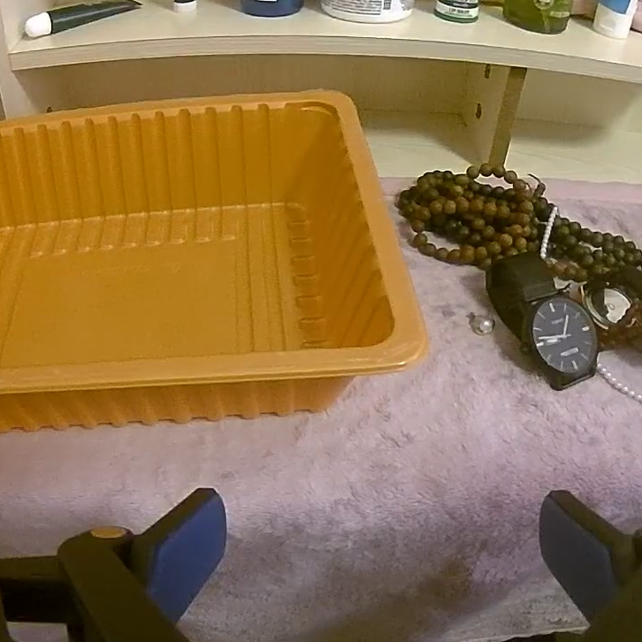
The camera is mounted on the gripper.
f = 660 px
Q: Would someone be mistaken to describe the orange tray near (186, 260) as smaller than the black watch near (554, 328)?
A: Yes
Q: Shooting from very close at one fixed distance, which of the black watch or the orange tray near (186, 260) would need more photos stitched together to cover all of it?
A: The orange tray
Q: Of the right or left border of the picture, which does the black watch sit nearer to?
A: Right
